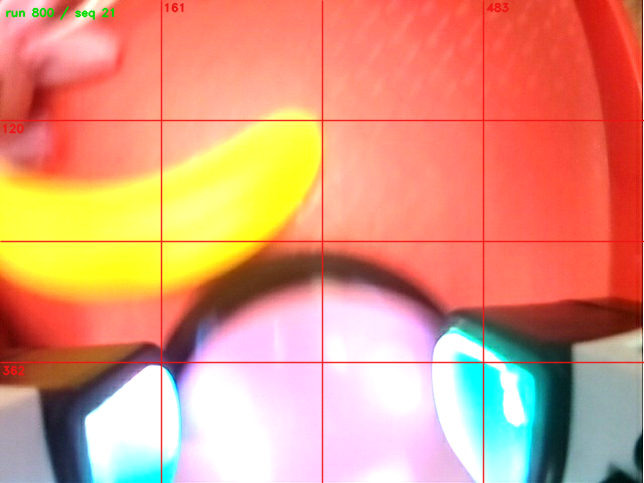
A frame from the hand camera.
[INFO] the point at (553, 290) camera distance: 103 millimetres.
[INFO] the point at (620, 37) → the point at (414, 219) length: 90 millimetres.
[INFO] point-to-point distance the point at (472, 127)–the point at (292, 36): 59 millimetres.
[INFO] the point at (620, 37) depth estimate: 88 millimetres.
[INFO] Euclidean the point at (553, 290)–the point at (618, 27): 87 millimetres.
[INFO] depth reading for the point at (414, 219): 97 millimetres.
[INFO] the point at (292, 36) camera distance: 90 millimetres.
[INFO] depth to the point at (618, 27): 88 millimetres.
